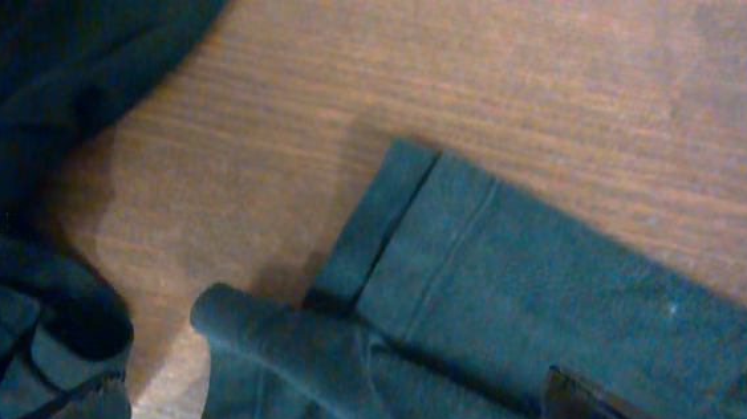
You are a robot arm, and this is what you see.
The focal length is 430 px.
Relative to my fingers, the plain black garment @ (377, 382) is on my right.
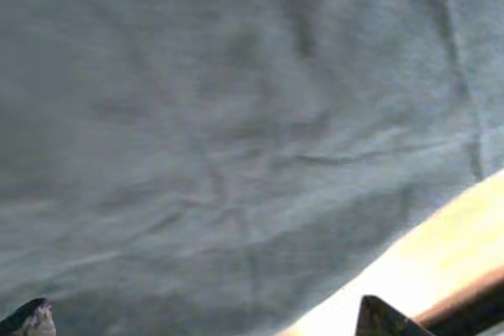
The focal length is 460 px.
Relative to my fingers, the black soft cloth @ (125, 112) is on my left.
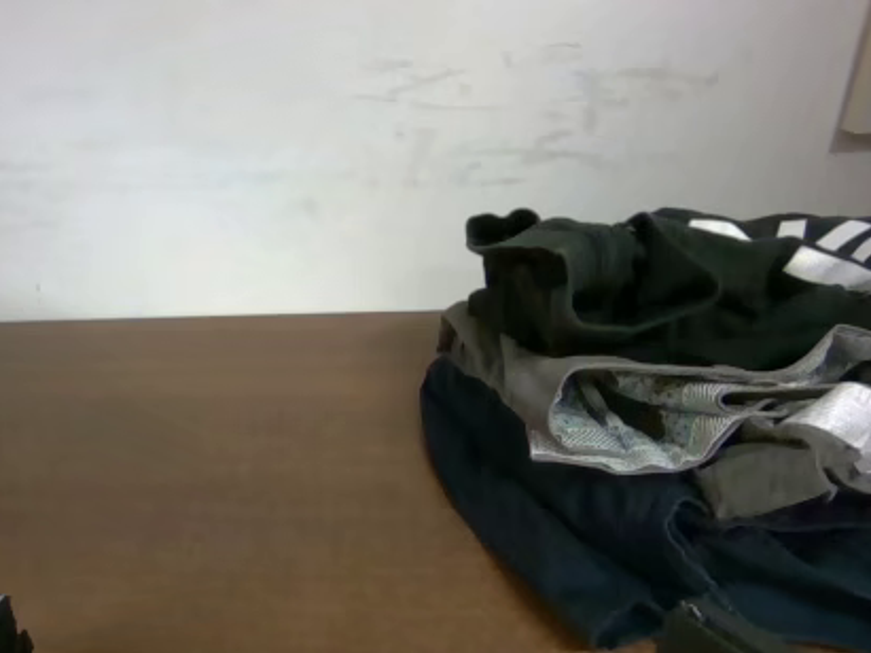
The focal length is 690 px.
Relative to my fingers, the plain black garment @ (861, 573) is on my right.
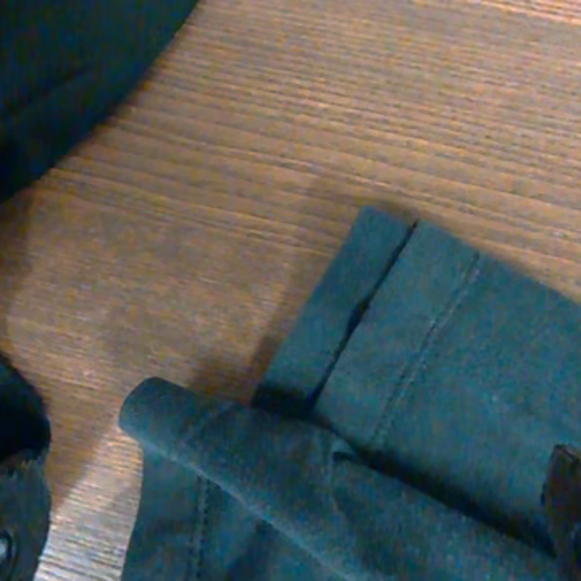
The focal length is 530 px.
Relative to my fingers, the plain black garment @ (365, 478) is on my right.
